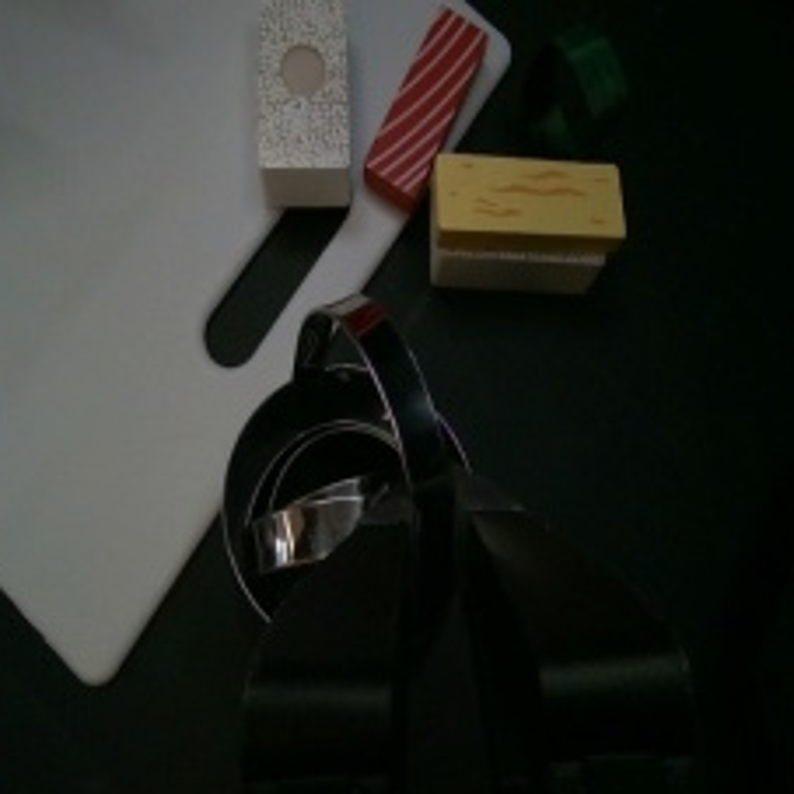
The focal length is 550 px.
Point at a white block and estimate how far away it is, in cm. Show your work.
Position in the image: (302, 68)
Opposite edges: (260, 103), (348, 103)
Size in the image = 348 - 260 = 88 px
Physical size ≈ 3.7 cm
Depth = focal length · physical size / size in the image = 550 · 3.7 / 88 = 23.1 cm
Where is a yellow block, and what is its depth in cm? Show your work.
Position in the image: (480, 204)
Opposite edges: (434, 201), (619, 206)
Size in the image = √((619 - 434)² + (206 - 201)²) = 185 px
Physical size ≈ 7.8 cm
Depth = focal length · physical size / size in the image = 550 · 7.8 / 185 = 23.2 cm
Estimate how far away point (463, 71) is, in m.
0.251
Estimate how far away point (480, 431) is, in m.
0.239
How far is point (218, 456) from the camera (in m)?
0.226
